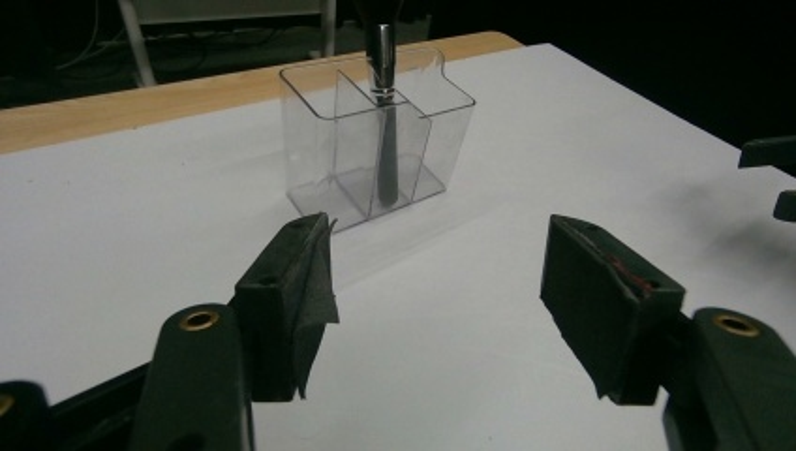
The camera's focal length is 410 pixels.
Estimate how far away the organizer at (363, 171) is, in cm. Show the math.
Actual span: about 13.2 cm
Opposite edges: (285, 152), (466, 127)
Apparent span = sqrt((466 - 285)^2 + (152 - 127)^2) = 183 px
Distance = focal length * actual span / apparent span = 410 * 13.2 / 183 = 29.6 cm
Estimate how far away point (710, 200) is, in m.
0.42
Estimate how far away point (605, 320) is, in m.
0.08
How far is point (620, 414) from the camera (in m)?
0.24
